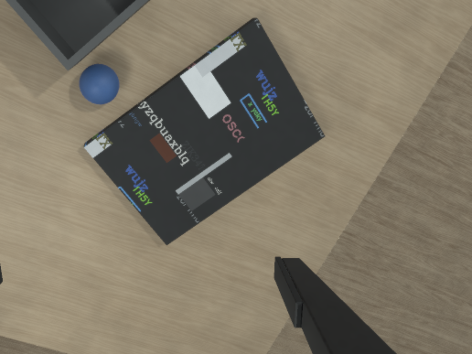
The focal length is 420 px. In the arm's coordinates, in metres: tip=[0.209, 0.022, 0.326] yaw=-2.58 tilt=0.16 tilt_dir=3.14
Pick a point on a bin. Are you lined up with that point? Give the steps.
Bin: at (78, 3)
Spot straight below the gripper: (130, 114)
Error right in the image ~ -0.044 m
Error up in the image ~ 0.108 m
Image right, in the arm's axes = (cos(yaw), sin(yaw)) = (cos(-2.58), sin(-2.58)) = (-0.846, -0.533)
Image up, in the arm's axes = (-sin(yaw), cos(yaw)) = (0.533, -0.846)
Move = error right * image right + error up * image up = -0.044 * (-0.846, -0.533) + 0.108 * (0.533, -0.846) = (0.095, -0.068) m
Goal = tip + move = (0.209, 0.022) + (0.095, -0.068) = (0.304, -0.046) m
Length of the move = sqrt(0.095**2 + (-0.068)**2) = 0.117 m
Lined up (within 0.02 m)? 0.117 >= 0.02, so no
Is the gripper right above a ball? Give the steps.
Ball: at (99, 84)
Spot straight below the gripper: (130, 114)
Error right in the image ~ -0.028 m
Error up in the image ~ 0.034 m
Image right, in the arm's axes = (cos(yaw), sin(yaw)) = (cos(-2.58), sin(-2.58)) = (-0.846, -0.533)
Image up, in the arm's axes = (-sin(yaw), cos(yaw)) = (0.533, -0.846)
Move = error right * image right + error up * image up = -0.028 * (-0.846, -0.533) + 0.034 * (0.533, -0.846) = (0.042, -0.014) m
Goal = tip + move = (0.209, 0.022) + (0.042, -0.014) = (0.251, 0.008) m
Length of the move = sqrt(0.042**2 + (-0.014)**2) = 0.044 m
Lined up (within 0.02 m)? 0.044 >= 0.02, so no
